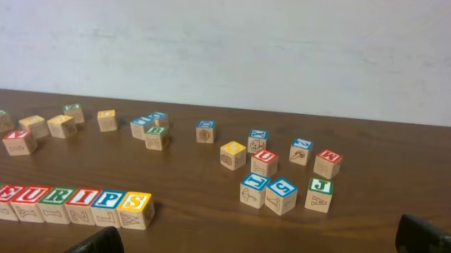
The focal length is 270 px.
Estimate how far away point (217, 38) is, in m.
0.563
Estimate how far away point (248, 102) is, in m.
0.626
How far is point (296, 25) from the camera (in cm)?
53.6
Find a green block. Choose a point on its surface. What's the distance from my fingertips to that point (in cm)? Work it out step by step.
Where the fingertips would meet: at (251, 246), depth ≈ 9.5 cm
Green block: at (322, 186), depth ≈ 34.8 cm
Ahead = object depth − fingertip depth = 34.8 − 9.5 = 25.3 cm
Right of the fingertips ≈ 9.1 cm
Down from the fingertips ≈ 1.5 cm
Distance = √(ahead² + right² + down²) = √(25.3² + 9.1² + 1.5²) = 26.9 cm
